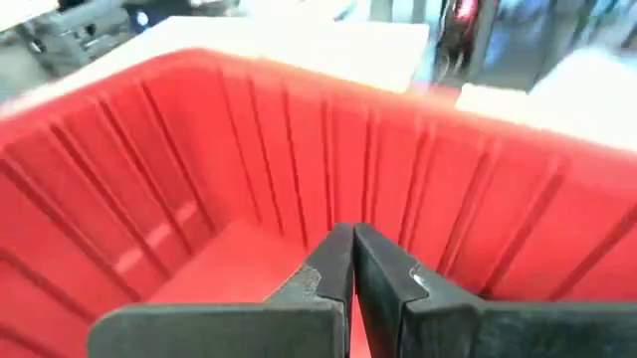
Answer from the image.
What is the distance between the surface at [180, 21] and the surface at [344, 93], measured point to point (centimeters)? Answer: approx 84.1 centimeters
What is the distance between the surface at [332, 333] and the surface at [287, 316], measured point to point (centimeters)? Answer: approx 0.6 centimeters
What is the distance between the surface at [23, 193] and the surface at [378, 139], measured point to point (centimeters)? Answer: approx 23.5 centimeters
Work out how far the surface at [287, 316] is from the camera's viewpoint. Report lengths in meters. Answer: Estimated at 0.035 meters.
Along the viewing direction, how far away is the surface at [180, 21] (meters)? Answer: About 0.845 meters from the camera.
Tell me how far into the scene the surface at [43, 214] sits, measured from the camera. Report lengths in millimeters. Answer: Estimated at 224 millimeters.
